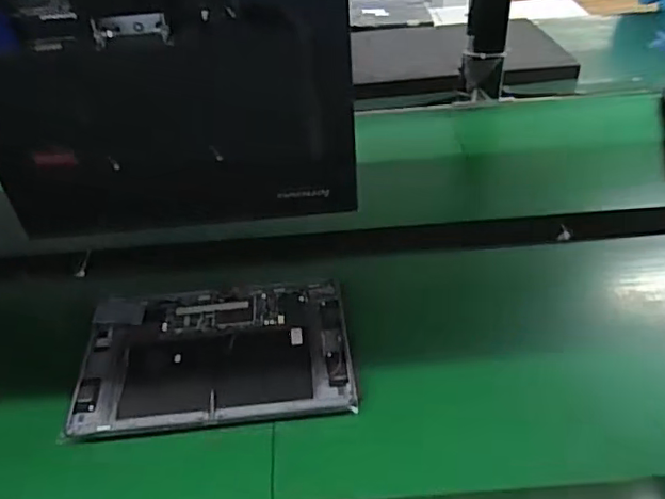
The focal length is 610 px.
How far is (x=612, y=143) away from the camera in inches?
34.72

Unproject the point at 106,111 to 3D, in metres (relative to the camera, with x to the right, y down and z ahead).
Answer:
(-0.206, -0.126, 0.554)

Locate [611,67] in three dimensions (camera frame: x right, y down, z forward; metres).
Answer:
(0.641, -0.418, 1.400)

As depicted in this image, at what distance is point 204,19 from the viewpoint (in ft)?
1.727

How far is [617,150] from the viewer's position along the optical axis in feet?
2.871

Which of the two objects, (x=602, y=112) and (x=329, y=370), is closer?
(x=329, y=370)

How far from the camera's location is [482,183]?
0.932m

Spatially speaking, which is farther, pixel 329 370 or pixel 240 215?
pixel 240 215

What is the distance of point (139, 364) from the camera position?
588 mm

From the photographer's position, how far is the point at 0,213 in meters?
0.713

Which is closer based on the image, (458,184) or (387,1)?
(458,184)

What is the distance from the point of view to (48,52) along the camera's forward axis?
0.527 m

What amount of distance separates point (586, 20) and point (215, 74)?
1.070 meters

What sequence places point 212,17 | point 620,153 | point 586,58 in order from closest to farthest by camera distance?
point 212,17
point 620,153
point 586,58

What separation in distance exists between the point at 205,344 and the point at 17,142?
26.5 centimetres

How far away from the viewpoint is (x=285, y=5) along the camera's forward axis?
52.7cm

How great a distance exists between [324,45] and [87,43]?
20.2cm

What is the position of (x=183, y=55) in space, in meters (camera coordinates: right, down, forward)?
(-0.132, -0.171, 0.539)

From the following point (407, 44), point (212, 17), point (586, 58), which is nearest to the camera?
point (212, 17)

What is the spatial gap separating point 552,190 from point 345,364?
0.495 m

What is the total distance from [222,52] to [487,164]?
51.8cm

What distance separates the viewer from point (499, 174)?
0.930 meters

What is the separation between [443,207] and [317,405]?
484 millimetres
